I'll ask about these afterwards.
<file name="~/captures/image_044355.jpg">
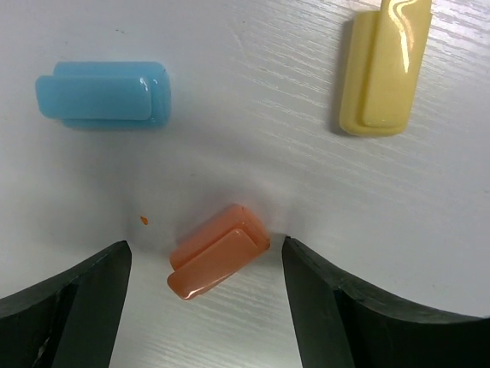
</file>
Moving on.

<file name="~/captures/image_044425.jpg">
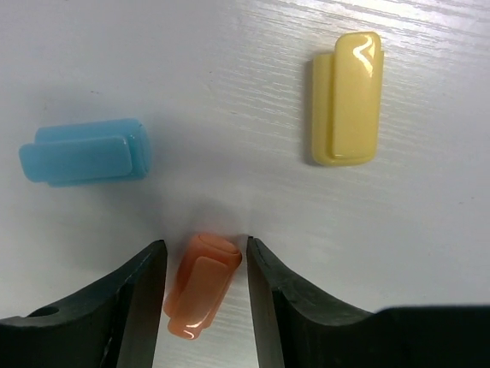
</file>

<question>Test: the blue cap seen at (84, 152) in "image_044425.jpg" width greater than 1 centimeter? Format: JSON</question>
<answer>{"value": true}</answer>
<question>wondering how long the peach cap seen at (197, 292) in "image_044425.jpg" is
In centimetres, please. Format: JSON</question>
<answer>{"value_cm": 4.8}</answer>
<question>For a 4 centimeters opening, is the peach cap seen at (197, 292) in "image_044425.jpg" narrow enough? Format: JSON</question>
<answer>{"value": true}</answer>
